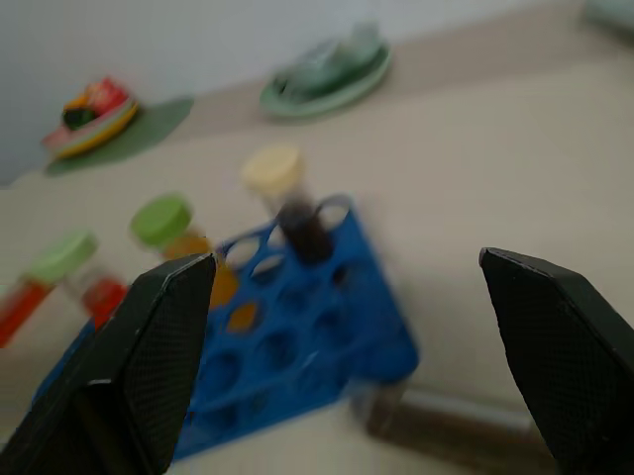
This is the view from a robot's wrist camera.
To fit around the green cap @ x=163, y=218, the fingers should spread 3.1 cm.
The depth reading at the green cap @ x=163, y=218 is 20.7 cm.
